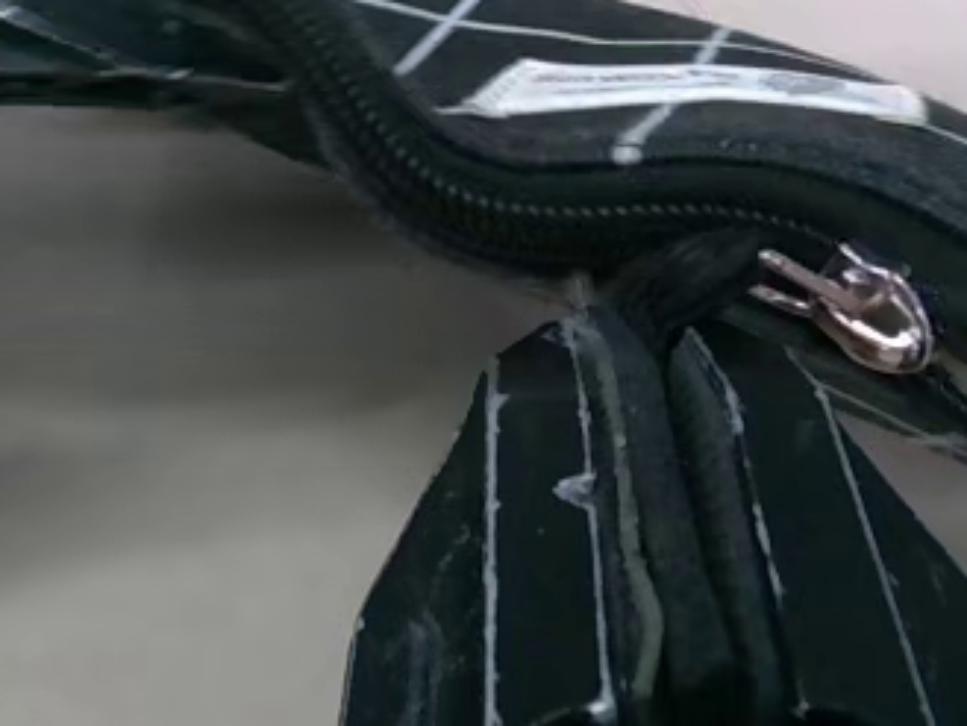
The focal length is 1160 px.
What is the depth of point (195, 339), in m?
0.17
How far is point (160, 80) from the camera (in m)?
0.11
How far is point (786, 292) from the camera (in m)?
0.09
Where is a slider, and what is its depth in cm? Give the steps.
Pixel: (853, 310)
Edge pixels: (758, 257), (934, 345)
Apparent size = sqrt((934 - 758)^2 + (345 - 257)^2) = 197 px
Actual size: about 1.6 cm
Depth = focal length * actual size / apparent size = 1160 * 1.6 / 197 = 9.4 cm
